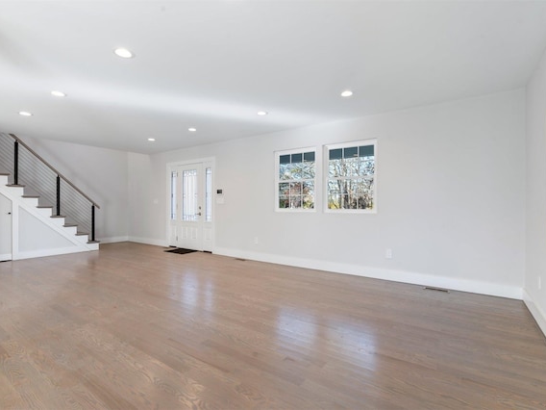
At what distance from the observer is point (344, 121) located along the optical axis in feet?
15.3

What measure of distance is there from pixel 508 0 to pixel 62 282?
5.81 metres

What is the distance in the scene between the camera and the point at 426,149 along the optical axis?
398 centimetres

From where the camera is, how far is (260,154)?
5.68 m

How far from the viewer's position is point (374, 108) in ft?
13.4

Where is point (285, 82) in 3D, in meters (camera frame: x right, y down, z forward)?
(0.14, -1.43, 3.22)

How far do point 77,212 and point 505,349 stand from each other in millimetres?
8627

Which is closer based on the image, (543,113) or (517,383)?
(517,383)

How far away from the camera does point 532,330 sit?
2576 millimetres

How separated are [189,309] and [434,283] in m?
3.31

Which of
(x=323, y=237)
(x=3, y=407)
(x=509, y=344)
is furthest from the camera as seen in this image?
(x=323, y=237)

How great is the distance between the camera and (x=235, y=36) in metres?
2.30

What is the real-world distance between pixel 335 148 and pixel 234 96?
2.07 metres

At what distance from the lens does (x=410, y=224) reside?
408cm

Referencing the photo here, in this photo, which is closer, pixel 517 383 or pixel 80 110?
pixel 517 383

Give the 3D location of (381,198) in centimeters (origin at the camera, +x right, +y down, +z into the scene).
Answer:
(170, -10, 432)

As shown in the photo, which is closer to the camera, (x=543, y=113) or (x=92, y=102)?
(x=543, y=113)

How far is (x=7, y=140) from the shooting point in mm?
6129

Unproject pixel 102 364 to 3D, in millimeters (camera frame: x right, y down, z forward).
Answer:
(-1240, 1158, 2005)

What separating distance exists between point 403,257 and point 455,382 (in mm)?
2442

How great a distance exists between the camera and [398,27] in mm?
2183

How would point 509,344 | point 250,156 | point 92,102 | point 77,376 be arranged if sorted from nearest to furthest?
1. point 77,376
2. point 509,344
3. point 92,102
4. point 250,156

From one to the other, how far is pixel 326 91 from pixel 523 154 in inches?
99.2
